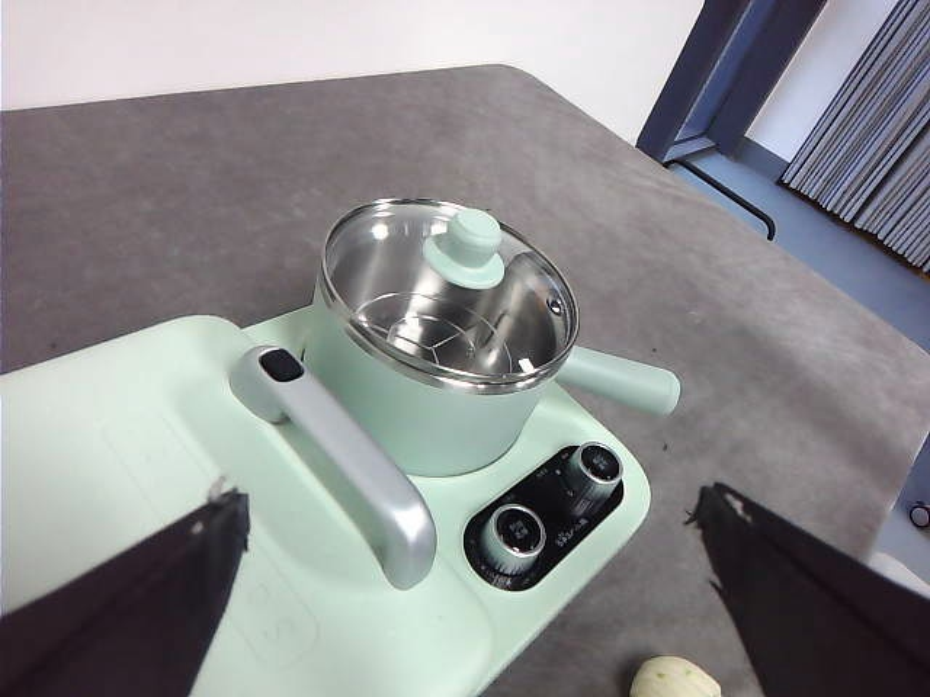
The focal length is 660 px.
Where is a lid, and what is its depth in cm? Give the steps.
Location: (488, 323)
Opposite edges: (333, 230), (564, 359)
Size in the image = √((564 − 333)² + (359 − 230)²) = 265 px
Real size ≈ 15.2 cm
Distance = focal length × real size ÷ size in the image = 660 × 15.2 ÷ 265 = 37.9 cm
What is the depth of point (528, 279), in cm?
40.6
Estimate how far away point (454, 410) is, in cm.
35.1
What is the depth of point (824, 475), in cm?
60.3
